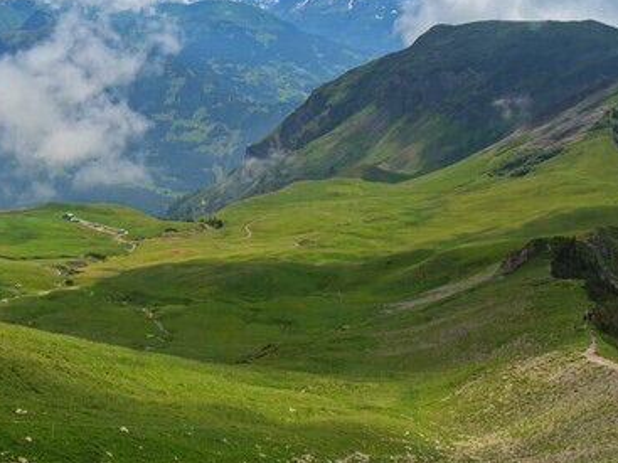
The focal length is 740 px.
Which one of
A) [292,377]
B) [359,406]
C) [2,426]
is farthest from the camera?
[292,377]

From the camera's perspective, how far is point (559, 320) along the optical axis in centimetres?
6340

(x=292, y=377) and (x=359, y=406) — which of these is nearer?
(x=359, y=406)

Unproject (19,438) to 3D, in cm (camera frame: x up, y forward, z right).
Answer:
(-740, 2514, -1029)

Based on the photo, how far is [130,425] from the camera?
31.0 meters

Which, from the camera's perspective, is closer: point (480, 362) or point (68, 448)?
point (68, 448)

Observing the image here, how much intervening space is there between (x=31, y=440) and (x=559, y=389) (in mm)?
33373

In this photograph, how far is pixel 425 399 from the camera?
5725cm

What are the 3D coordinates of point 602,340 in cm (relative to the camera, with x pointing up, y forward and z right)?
(-733, 5671, 1895)

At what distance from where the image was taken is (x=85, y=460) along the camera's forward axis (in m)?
25.2

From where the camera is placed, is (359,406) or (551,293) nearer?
(359,406)

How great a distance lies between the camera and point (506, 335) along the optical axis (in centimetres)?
6522

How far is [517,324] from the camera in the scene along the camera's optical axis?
6638 cm

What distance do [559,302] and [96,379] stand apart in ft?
140

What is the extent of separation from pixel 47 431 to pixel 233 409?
49.1ft

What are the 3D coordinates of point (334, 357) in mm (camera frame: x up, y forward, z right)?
(-11742, 72205, 1631)

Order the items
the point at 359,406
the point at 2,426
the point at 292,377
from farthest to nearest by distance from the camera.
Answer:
the point at 292,377 > the point at 359,406 > the point at 2,426

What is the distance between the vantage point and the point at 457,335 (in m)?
70.8

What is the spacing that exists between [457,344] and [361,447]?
33.1m

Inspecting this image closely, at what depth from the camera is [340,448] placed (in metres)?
36.2

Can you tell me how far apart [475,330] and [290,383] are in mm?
18943

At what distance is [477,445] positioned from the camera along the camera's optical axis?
43029 mm

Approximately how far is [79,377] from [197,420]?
7187mm
